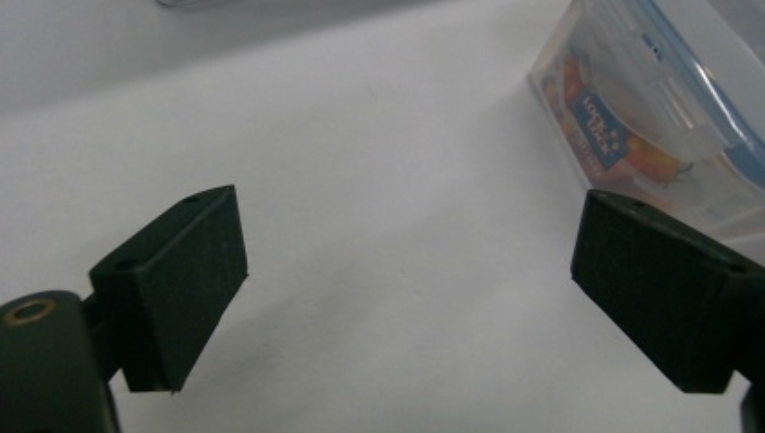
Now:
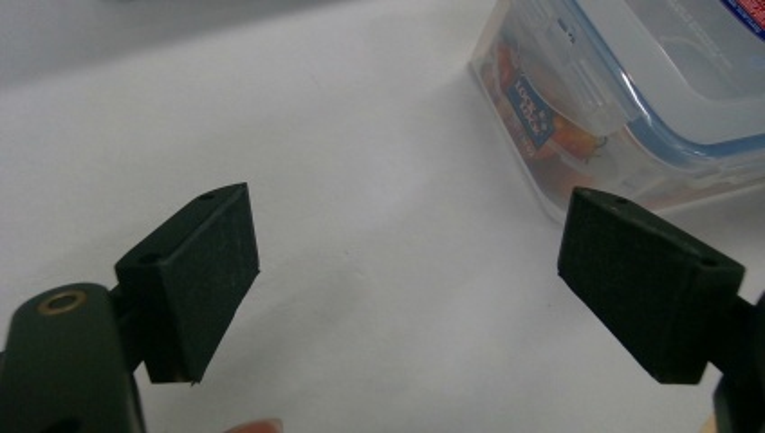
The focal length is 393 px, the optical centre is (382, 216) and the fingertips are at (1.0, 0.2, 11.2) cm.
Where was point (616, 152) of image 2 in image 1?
[704, 178]
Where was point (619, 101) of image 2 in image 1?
[716, 126]
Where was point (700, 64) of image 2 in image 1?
out of view
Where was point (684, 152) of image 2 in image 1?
out of view
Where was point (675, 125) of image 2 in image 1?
out of view
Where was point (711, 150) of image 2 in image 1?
out of view
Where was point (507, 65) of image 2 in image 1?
[575, 80]
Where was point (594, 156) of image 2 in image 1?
[676, 180]
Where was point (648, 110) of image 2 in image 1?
[750, 136]
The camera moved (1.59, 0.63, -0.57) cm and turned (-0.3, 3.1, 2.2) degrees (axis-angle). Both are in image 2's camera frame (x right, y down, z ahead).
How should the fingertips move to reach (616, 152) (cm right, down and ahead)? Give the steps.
Match in image 1: (704, 178)
Lens distortion: small
Without the rotation = (704, 178) rotated by (0.3, -3.1, -2.2) degrees = (668, 166)
Disparity in x = 668 - 616 = 52 px
Pixels from centre = 668 - 382 = 286 px
Depth = (focal length * move right - pixels from centre * move ahead) / disparity = (393 * 1.59 - 286 * (-0.57)) / 52 = (624.87 - (-163.02)) / 52 = 787.89 / 52 = 15.2 cm
Right of the camera = (x - centre x) * depth / focal length = (616 - 382) * 15.2 / 393 = 9.1 cm
Down from the camera = (y - centre y) * depth / focal length = (152 - 216) * 15.2 / 393 = -2.5 cm
From the fingertips = (right, down, depth) - fingertips = (9.1, -2.5, 15.2) - (1.0, 0.2, 11.2) = (8.1, -2.7, 4.0) cm
Would closing now pinch that exact spot? no
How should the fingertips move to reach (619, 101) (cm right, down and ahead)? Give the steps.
Match in image 1: (716, 126)
Lens distortion: small
Without the rotation = (716, 126) rotated by (0.3, -3.1, -2.2) degrees = (678, 116)
Disparity in x = 678 - 619 = 59 px
Pixels from centre = 678 - 382 = 296 px
Depth = (focal length * move right - pixels from centre * move ahead) / disparity = (393 * 1.59 - 296 * (-0.57)) / 59 = (624.87 - (-168.72)) / 59 = 793.59 / 59 = 13.5 cm
Right of the camera = (x - centre x) * depth / focal length = (619 - 382) * 13.5 / 393 = 8.1 cm
Down from the camera = (y - centre y) * depth / focal length = (101 - 216) * 13.5 / 393 = -4.0 cm
From the fingertips = (right, down, depth) - fingertips = (8.1, -4.0, 13.5) - (1.0, 0.2, 11.2) = (7.1, -4.2, 2.3) cm
Would closing now pinch that exact spot? no
